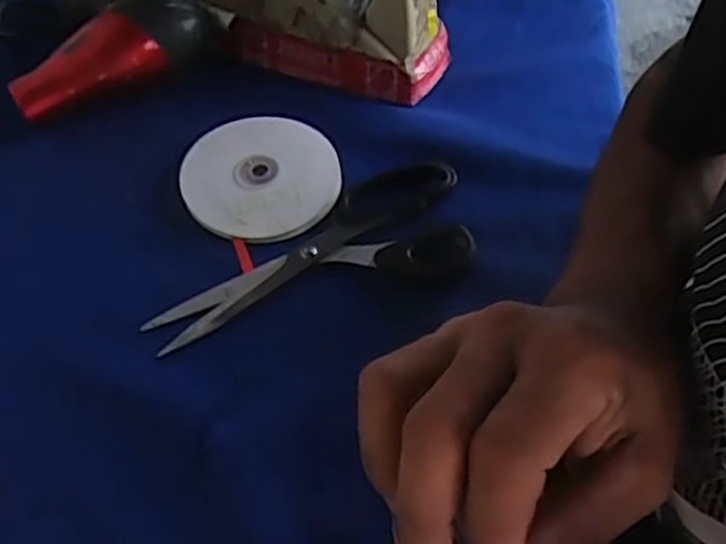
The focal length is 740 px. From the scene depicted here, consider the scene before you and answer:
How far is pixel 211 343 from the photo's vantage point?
444 millimetres

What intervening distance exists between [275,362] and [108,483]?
0.110m

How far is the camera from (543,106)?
56.4 cm

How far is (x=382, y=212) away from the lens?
1.604 feet

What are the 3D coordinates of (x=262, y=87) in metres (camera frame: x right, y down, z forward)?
(-0.076, -0.140, 0.565)

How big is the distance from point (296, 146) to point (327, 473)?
0.753 feet

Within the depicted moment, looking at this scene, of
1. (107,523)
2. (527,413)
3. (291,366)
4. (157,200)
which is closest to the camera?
(527,413)

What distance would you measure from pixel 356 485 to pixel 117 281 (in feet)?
0.631

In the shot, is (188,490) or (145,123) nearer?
(188,490)

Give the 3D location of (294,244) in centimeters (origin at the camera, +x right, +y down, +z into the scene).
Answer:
(-4.5, -1.8, 48.2)

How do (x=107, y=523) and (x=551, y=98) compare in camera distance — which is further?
(x=551, y=98)

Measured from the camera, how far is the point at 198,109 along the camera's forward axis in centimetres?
53.1

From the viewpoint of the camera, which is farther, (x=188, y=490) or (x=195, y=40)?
(x=195, y=40)

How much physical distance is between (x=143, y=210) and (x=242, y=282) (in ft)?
0.293

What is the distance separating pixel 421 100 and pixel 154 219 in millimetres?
218

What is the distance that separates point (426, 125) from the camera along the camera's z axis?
0.542 meters

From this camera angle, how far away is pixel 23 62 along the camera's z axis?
0.605 m

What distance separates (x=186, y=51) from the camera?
548 millimetres

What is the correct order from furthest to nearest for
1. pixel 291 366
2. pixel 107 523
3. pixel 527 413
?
1. pixel 291 366
2. pixel 107 523
3. pixel 527 413

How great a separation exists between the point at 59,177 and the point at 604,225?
0.354 meters

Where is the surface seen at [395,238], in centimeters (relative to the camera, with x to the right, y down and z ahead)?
(2.1, -2.1, 47.8)

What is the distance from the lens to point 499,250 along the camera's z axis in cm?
47.0

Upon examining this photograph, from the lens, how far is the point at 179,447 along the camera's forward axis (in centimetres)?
40.9
